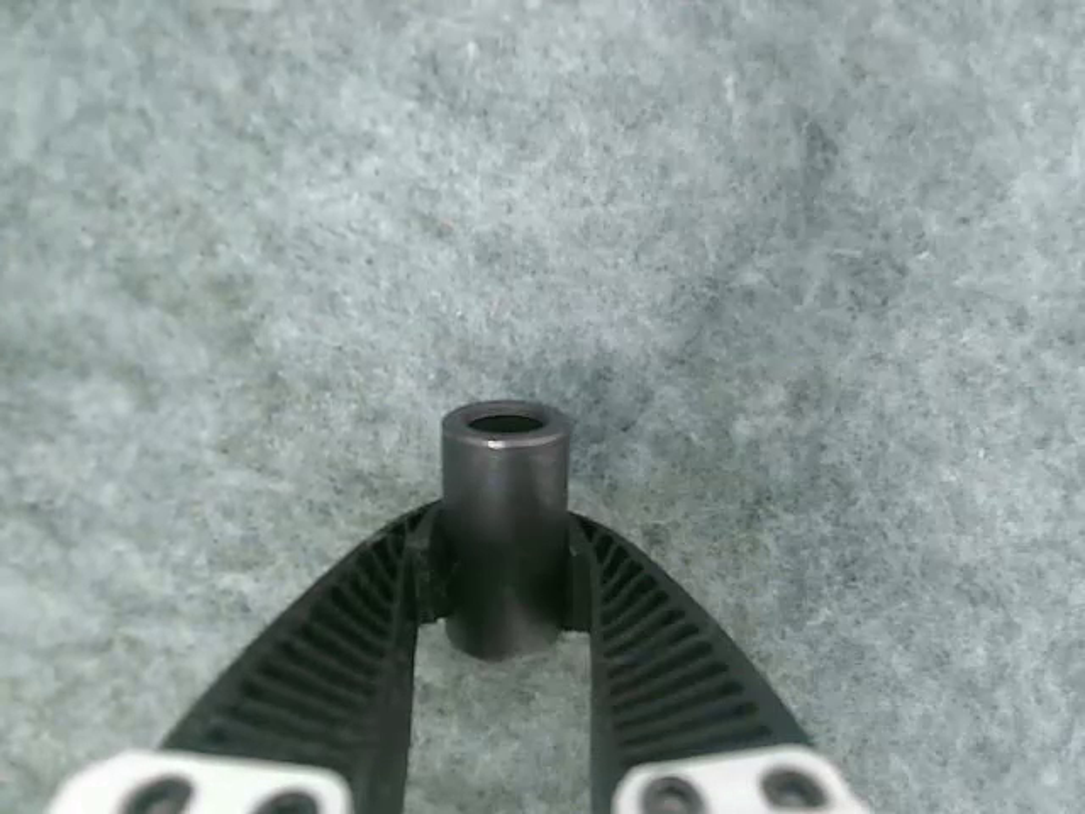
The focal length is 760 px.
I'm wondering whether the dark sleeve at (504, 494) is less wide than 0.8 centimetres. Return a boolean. false
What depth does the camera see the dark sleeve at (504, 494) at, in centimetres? Somewhere near 10.9 centimetres.
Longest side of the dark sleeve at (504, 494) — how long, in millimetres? Best guess, 39 millimetres.
